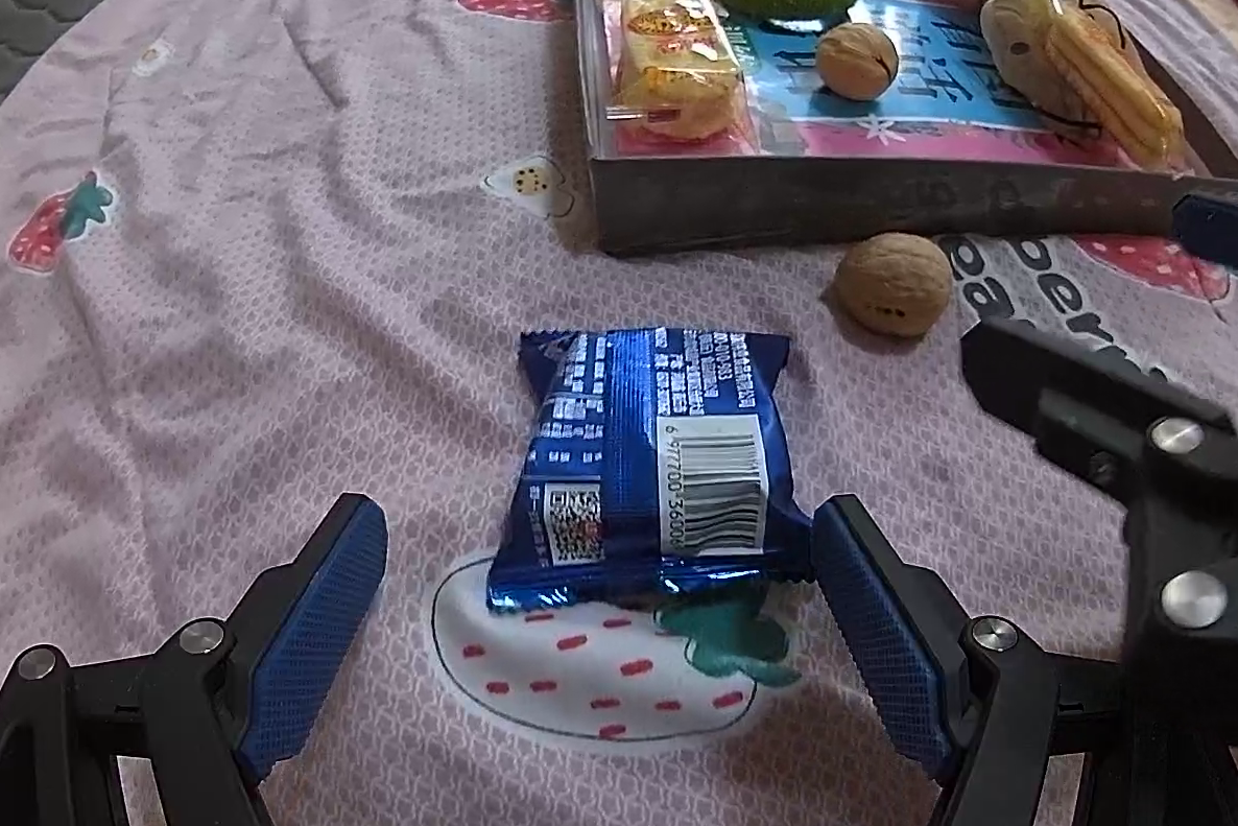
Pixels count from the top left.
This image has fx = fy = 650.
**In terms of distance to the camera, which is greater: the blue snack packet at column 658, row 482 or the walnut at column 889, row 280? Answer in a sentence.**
Measured from the camera, the farther of the blue snack packet at column 658, row 482 and the walnut at column 889, row 280 is the walnut.

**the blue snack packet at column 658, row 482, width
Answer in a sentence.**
From the image, the width of the blue snack packet at column 658, row 482 is estimated at 5.4 cm.

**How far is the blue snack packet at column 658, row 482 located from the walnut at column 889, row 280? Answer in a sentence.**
The real-world distance between the blue snack packet at column 658, row 482 and the walnut at column 889, row 280 is approximately 9.0 cm.

